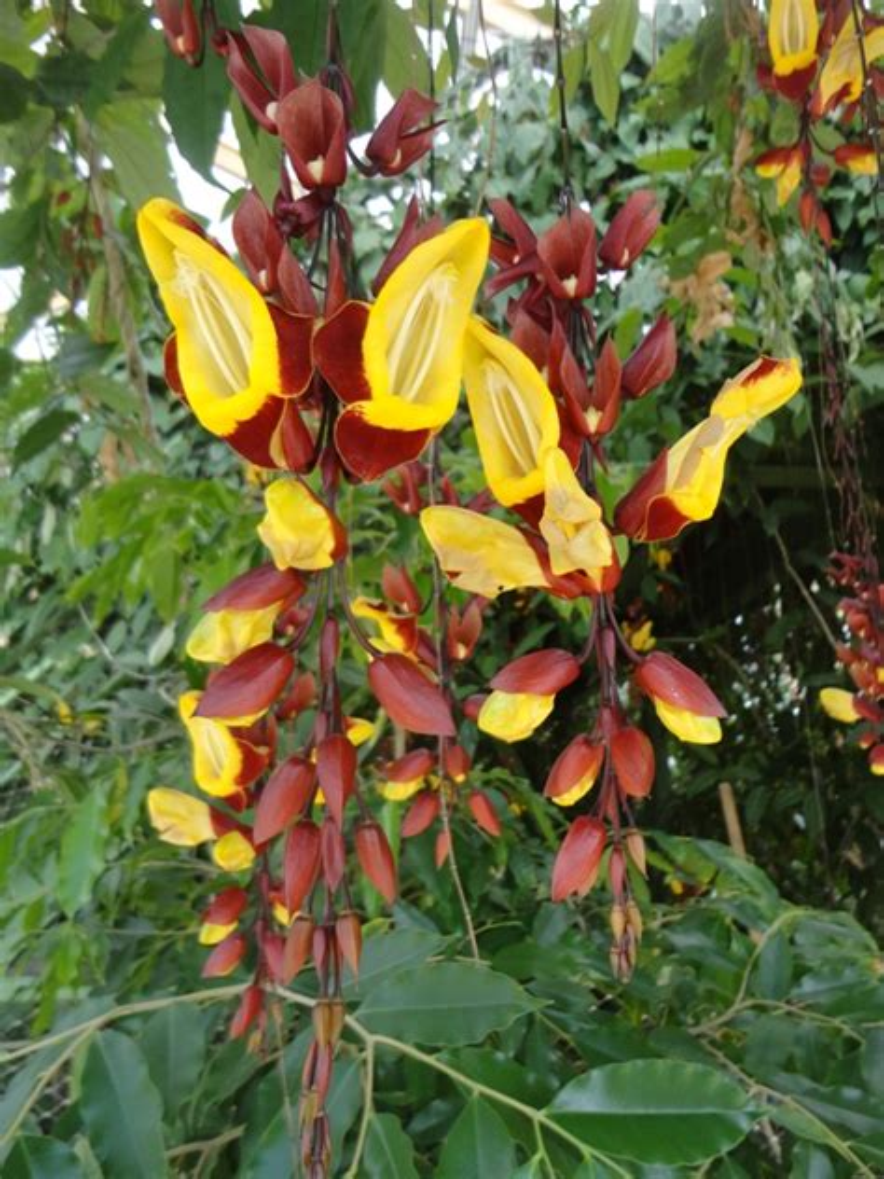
<question>Distance of point 284,500 from the lens, in millimeters?</question>
<answer>354 mm</answer>
<question>Distance of the red flower bud near 314,135 from the lens, in millimeters?</question>
<answer>356 mm</answer>
<question>Distance of the curved flower lip near 403,351 from the lens, in millimeters?</question>
<answer>356 mm</answer>
<question>Distance of the hanging flower cluster near 573,534 from the lens, in millimeters?</question>
<answer>374 mm</answer>
<question>Distance of the yellow flower tube near 221,323 from the lens, in millimeters?</question>
<answer>359 mm</answer>
